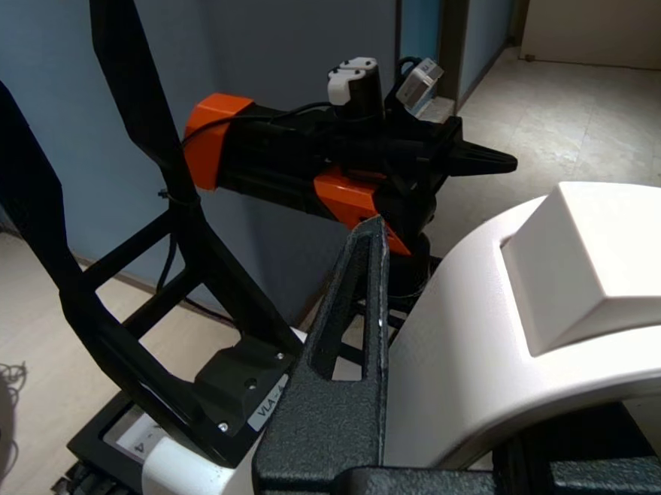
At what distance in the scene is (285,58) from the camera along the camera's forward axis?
1063 mm

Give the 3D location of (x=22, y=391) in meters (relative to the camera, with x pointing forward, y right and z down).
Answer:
(1.538, -0.892, 0.425)

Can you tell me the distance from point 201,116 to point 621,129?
2567 mm

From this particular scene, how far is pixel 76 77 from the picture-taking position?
109.2 centimetres

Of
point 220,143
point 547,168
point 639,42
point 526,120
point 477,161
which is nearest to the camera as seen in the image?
point 477,161

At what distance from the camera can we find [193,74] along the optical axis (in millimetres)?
916

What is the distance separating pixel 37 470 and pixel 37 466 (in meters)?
0.011

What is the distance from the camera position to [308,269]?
1.487 meters

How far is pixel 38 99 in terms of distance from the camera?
1.223 metres

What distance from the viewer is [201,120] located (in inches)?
27.25

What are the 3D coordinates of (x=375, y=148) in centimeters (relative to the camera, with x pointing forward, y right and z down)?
(57.7, 5.7, -11.9)

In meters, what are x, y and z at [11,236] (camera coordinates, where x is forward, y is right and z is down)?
(2.155, -1.286, -0.043)

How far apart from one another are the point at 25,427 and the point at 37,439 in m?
0.062

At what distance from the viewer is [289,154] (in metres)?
0.648

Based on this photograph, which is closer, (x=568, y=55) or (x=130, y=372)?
(x=130, y=372)

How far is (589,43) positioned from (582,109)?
0.827 m

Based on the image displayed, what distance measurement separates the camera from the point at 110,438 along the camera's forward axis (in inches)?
22.23

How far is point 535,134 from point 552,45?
48.24 inches

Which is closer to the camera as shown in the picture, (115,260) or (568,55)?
(115,260)

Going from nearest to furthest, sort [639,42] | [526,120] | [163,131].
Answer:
1. [163,131]
2. [526,120]
3. [639,42]

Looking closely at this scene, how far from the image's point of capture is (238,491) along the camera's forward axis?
31.3cm

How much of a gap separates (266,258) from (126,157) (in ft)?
1.297

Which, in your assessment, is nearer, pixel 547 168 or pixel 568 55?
pixel 547 168
